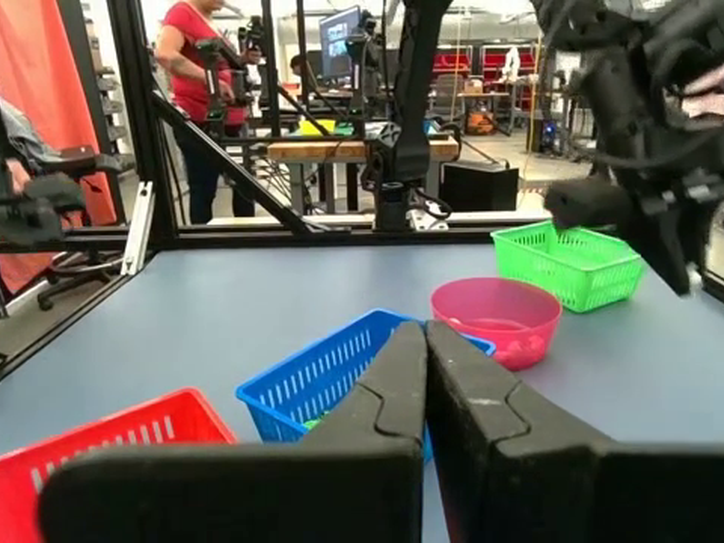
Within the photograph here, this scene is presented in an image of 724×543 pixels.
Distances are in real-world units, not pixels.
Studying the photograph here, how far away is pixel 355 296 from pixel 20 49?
9.640ft

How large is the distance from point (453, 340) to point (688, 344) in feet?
1.512

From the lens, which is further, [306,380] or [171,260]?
[171,260]

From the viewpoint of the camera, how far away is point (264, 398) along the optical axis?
12.84 inches

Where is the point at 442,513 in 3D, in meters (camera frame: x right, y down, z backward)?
(0.047, 0.141, -0.285)

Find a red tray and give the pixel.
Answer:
(91, 444)

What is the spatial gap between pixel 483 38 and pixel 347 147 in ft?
8.812

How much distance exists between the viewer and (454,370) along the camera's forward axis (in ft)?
0.263

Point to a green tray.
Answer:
(567,260)

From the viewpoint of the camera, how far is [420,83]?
2.150ft

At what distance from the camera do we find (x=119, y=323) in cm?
54.4

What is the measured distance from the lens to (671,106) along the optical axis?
370 millimetres

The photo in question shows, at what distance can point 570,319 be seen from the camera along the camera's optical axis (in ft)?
1.667

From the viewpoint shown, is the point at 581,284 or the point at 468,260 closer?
the point at 581,284

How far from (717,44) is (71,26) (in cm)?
371.2

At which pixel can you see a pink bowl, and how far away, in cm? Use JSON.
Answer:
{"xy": [498, 315], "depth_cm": 50.1}

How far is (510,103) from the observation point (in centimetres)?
415.8

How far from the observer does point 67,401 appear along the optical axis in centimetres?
40.5

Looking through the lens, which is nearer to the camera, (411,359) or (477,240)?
(411,359)

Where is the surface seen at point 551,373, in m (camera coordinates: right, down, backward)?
(0.162, 0.087, -0.416)

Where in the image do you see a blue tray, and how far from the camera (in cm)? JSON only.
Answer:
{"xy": [331, 376], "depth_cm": 37.5}
